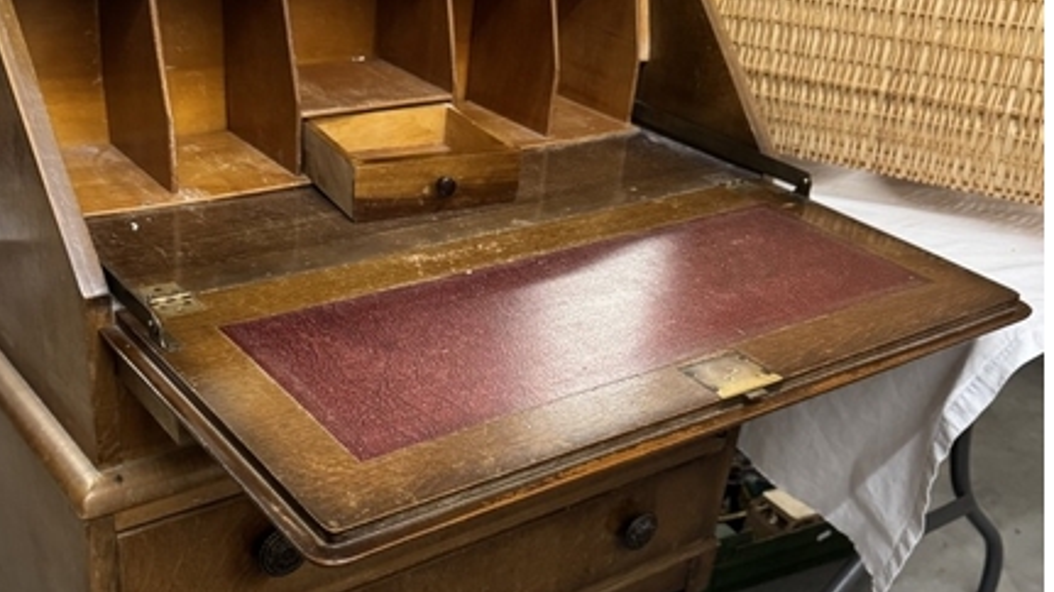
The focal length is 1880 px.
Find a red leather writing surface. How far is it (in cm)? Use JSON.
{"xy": [556, 326], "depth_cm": 162.3}
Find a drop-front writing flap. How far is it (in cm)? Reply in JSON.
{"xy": [536, 355], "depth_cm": 157.9}
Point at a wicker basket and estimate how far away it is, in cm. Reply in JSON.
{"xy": [891, 18], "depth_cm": 201.8}
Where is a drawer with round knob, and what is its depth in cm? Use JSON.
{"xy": [275, 578], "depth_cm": 171.9}
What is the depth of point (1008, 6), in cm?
196.4
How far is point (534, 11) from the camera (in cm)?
197.5
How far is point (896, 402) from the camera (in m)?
2.09
